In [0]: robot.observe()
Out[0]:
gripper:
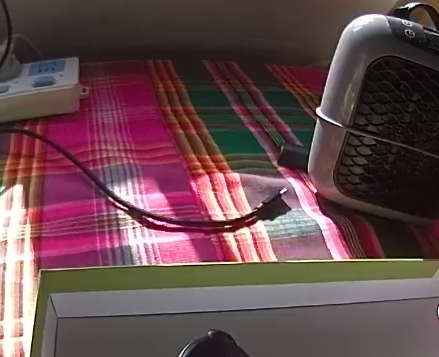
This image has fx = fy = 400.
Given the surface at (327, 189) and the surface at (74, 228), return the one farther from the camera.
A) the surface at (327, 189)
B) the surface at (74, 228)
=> A
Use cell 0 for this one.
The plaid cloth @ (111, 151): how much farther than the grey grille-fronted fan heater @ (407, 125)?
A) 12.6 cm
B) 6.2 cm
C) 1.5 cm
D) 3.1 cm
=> B
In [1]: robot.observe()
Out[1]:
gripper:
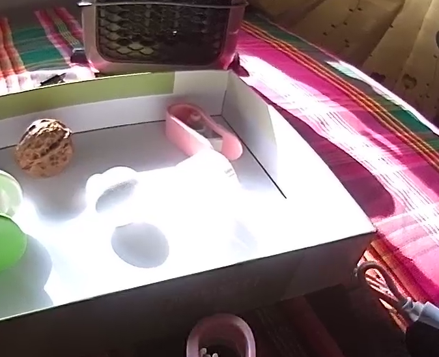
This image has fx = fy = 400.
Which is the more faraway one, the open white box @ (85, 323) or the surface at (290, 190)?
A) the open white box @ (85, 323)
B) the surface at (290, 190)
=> B
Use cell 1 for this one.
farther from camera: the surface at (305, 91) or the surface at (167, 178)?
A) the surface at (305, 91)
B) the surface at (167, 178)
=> A
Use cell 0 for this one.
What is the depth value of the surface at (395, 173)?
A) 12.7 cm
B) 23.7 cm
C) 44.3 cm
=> B
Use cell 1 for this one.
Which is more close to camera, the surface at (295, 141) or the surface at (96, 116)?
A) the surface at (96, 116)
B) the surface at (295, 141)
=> B
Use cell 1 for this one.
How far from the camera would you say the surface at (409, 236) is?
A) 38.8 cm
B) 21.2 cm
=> B
